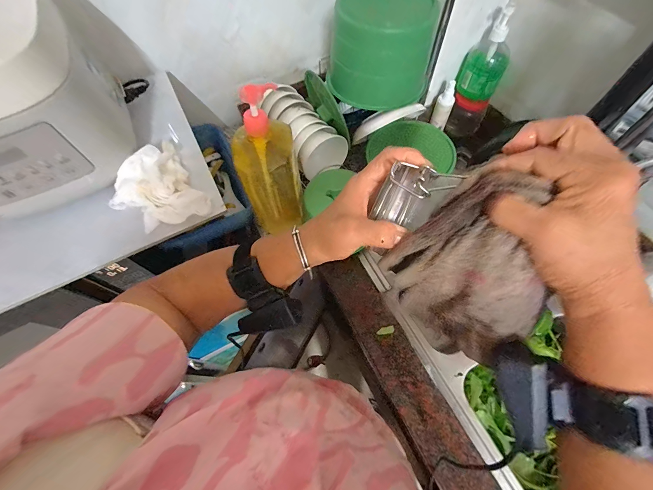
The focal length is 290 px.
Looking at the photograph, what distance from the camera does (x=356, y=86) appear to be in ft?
1.852

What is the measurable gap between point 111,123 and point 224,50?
380mm

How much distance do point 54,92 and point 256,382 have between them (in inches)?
15.47

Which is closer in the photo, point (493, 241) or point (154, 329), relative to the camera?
point (493, 241)

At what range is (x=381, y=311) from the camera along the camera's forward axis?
1.818ft

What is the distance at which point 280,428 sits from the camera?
20.8 centimetres

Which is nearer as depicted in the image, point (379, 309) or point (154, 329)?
point (154, 329)

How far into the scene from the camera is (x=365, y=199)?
266 millimetres

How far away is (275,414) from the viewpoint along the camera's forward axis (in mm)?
217

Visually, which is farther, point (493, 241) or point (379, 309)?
point (379, 309)

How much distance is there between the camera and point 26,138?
0.334m

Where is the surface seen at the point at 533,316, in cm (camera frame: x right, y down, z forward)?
(16.1, 5.6, 22.4)

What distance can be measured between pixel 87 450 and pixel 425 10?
68.3cm

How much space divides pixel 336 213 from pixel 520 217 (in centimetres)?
14.5

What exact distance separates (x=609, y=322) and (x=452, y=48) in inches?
25.50

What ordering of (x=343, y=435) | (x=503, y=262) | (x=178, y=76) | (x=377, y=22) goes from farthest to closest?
(x=178, y=76) > (x=377, y=22) > (x=343, y=435) > (x=503, y=262)

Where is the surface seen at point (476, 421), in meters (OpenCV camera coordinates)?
(0.251, 0.295, 0.484)

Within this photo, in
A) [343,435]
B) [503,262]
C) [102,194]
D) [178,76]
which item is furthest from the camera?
[178,76]

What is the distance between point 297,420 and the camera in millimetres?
225

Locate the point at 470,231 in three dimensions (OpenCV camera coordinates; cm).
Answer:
(10.8, -1.0, 21.7)

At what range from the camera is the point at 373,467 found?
23.5 cm

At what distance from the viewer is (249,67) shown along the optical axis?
0.714 metres

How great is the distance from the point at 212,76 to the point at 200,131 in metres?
0.132
